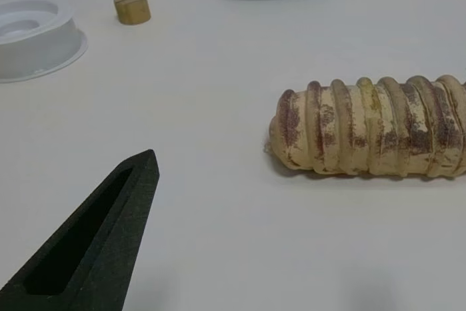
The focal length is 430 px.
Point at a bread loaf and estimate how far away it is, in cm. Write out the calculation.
Position in the image: (419, 127)
Opposite edges: (397, 81), (399, 174)
Size in pixels = √((399 − 397)² + (174 − 81)²) = 93 px
True size ≈ 5.6 cm
Depth = focal length × true size / size in pixels = 430 × 5.6 / 93 = 25.9 cm
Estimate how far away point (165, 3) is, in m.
0.470
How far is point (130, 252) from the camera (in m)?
0.098
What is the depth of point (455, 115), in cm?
24.2
